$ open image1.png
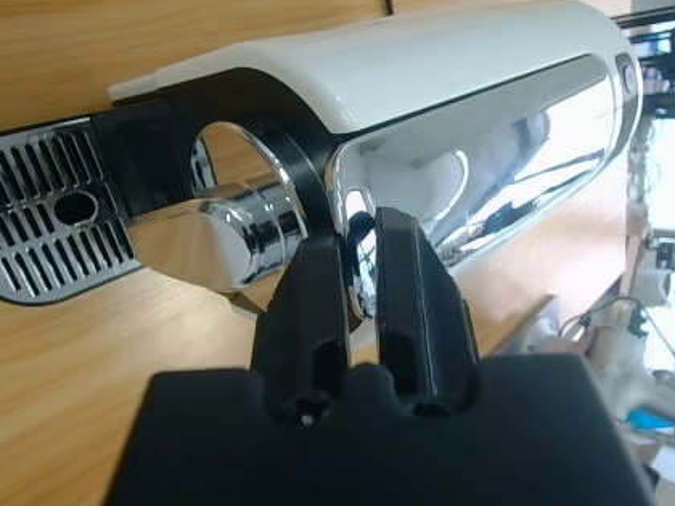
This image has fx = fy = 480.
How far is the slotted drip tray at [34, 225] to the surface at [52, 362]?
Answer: roughly 8.4 centimeters
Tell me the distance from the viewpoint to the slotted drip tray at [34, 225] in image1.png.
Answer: roughly 23.3 centimeters
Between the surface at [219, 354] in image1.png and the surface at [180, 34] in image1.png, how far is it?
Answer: roughly 21.0 centimeters
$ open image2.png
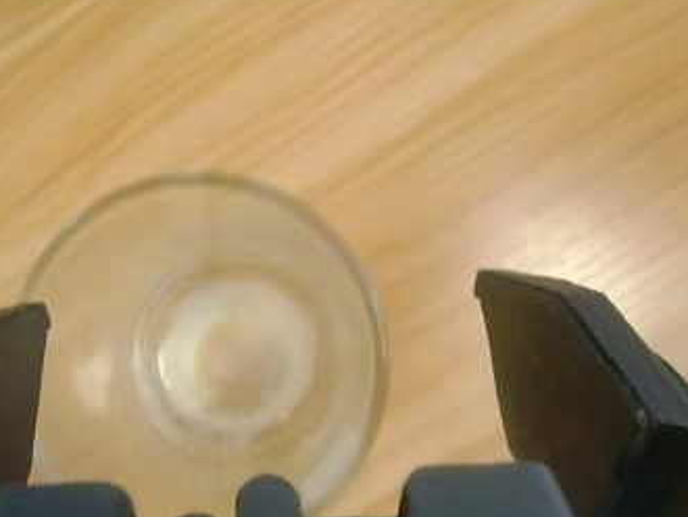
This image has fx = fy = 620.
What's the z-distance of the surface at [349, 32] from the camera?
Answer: roughly 20.8 centimeters
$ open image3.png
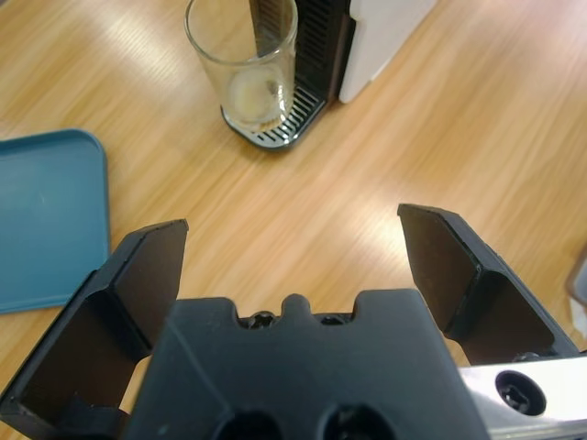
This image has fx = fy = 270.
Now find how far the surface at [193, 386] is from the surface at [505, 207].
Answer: roughly 31.4 centimeters
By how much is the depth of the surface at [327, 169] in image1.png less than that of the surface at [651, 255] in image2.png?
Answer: 7.5 centimeters
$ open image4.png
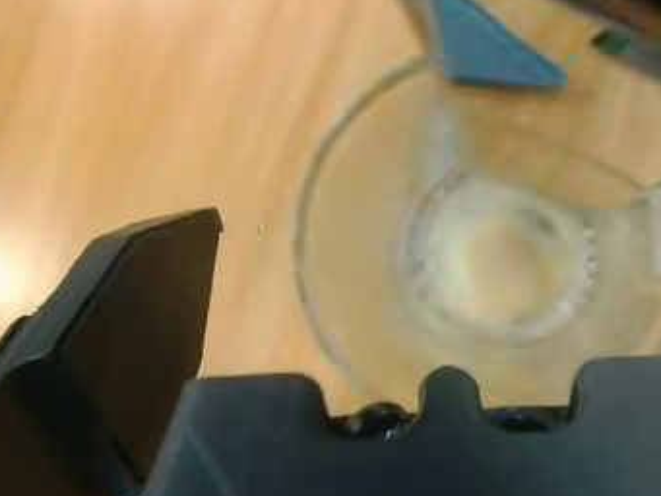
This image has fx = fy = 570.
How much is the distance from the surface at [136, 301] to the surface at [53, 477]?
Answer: roughly 2.6 centimeters
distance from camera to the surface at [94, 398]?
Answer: roughly 8.4 centimeters
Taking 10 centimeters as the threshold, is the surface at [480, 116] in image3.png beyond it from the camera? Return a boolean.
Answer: true
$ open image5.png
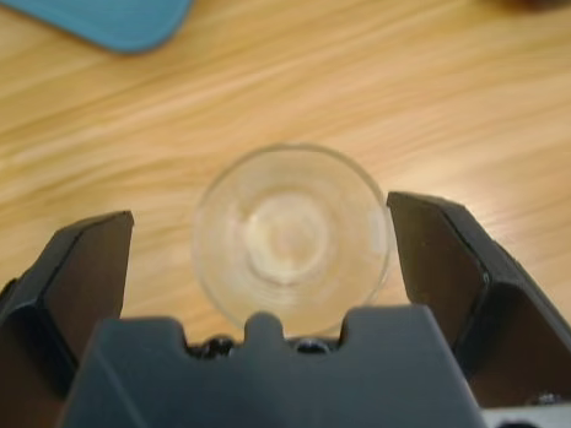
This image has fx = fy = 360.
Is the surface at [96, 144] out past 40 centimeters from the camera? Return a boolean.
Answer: false
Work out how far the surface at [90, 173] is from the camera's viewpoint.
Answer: roughly 21.3 centimeters
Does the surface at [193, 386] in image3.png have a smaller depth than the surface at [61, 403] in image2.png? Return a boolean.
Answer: true
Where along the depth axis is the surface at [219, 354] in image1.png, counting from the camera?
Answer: roughly 34.3 centimeters
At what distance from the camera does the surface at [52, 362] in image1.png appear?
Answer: roughly 27.1 centimeters
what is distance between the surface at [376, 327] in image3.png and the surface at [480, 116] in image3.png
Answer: roughly 31.9 centimeters
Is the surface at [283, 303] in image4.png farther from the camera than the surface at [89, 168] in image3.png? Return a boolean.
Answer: false
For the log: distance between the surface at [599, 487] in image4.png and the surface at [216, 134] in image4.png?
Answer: roughly 21.2 centimeters
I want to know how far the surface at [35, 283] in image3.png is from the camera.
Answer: roughly 24.6 centimeters
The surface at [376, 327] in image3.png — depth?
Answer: roughly 5.1 centimeters
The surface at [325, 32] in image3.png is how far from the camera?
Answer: roughly 19.2 centimeters
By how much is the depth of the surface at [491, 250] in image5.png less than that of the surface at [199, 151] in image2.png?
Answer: 11.7 centimeters
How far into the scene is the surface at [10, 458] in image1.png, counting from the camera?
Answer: roughly 26.5 centimeters
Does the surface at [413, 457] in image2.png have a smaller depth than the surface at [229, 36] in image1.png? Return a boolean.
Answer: true
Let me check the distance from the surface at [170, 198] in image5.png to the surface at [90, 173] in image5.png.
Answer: roughly 5.0 centimeters
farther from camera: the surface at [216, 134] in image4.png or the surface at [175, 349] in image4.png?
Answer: the surface at [216, 134] in image4.png
